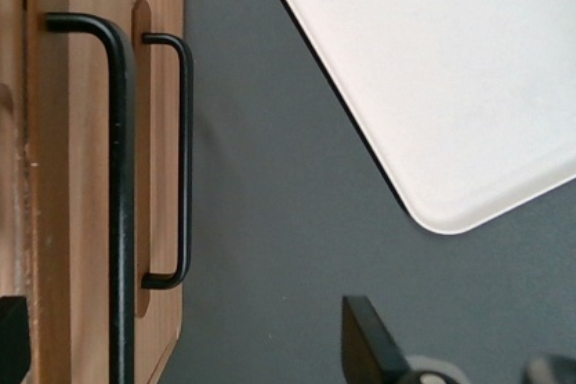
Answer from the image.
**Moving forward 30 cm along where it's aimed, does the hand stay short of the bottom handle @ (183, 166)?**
nope

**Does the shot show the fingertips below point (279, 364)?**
nope

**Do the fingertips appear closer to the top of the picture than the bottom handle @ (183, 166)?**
nope

